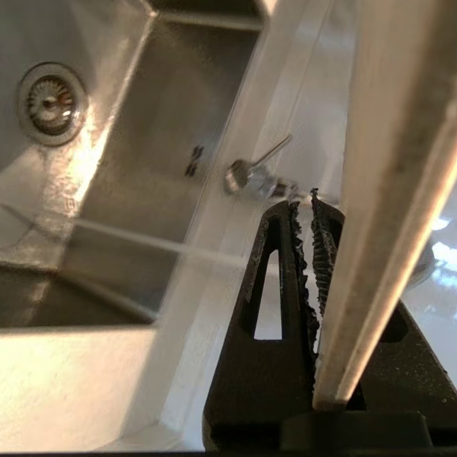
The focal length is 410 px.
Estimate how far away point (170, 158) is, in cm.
62.7
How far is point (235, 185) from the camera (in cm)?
66.2
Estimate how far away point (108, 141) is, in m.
0.65
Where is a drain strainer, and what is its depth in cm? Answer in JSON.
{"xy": [52, 102], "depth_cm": 56.1}
